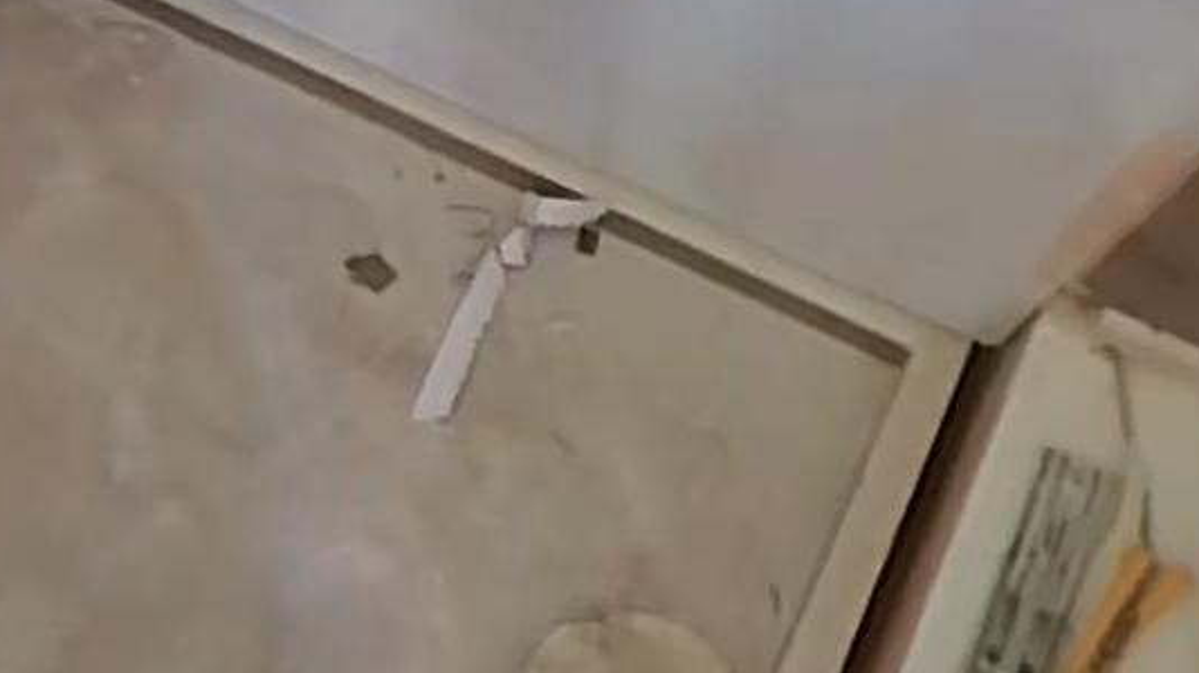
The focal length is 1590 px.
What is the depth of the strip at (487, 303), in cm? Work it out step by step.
Edges: (583, 196), (412, 421)
Physical size ≈ 20.2 cm
Size in the image = √((583 - 412)² + (421 - 196)²) = 283 px
Depth = focal length · physical size / size in the image = 1590 · 20.2 / 283 = 113.5 cm
